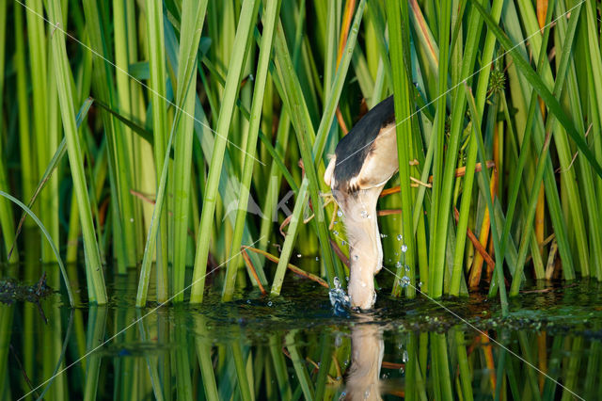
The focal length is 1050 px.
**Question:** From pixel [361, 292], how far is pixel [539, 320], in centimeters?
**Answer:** 20.6

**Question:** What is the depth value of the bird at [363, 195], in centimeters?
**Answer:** 123.6

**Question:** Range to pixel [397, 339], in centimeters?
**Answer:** 111.5

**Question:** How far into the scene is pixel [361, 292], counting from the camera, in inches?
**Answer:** 48.3

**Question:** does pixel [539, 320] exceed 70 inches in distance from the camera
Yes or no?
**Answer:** No

